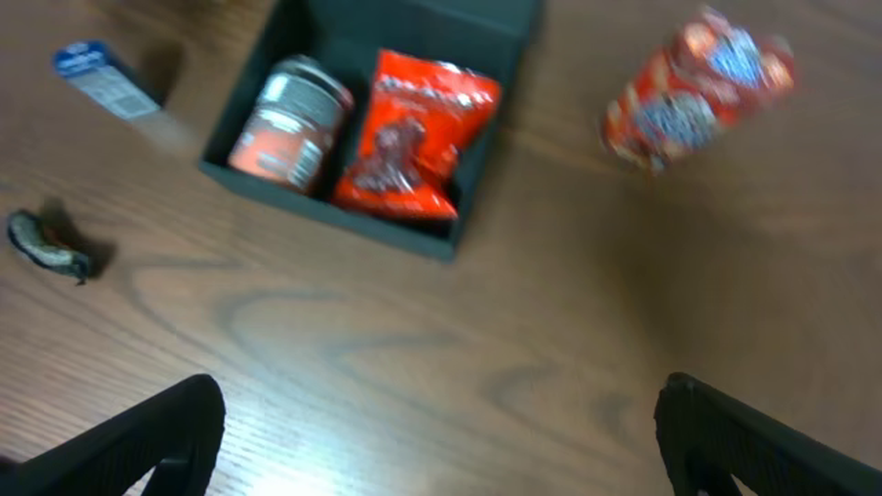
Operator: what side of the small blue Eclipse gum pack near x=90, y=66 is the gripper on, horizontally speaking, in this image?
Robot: right
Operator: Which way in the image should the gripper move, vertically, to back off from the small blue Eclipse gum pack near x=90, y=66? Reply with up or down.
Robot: down
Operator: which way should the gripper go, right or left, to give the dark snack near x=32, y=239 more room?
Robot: right
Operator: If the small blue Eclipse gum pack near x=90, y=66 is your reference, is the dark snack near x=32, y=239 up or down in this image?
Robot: down
